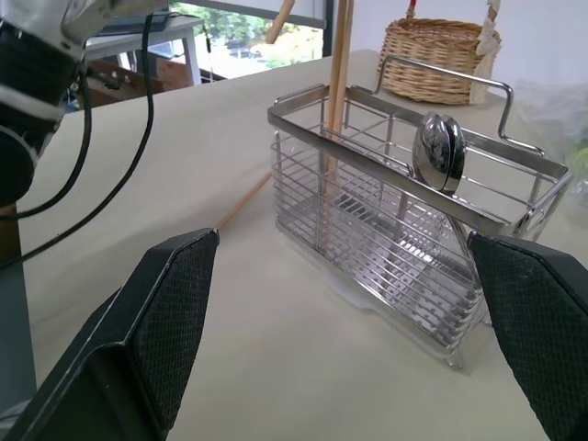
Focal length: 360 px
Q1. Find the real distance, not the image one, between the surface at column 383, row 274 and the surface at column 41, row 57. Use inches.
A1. 11.1

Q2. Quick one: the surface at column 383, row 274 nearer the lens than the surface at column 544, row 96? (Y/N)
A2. Y

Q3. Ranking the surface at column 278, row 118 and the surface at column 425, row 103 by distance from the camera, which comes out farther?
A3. surface at column 425, row 103

